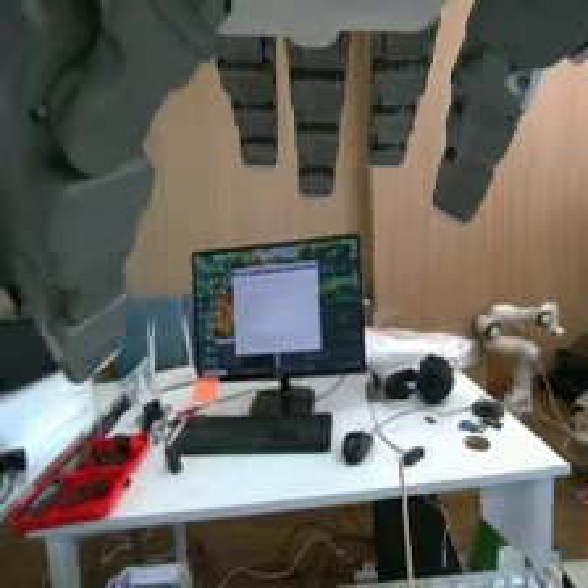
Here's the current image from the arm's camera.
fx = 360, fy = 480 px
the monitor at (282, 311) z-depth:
115 cm
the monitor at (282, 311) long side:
54 cm
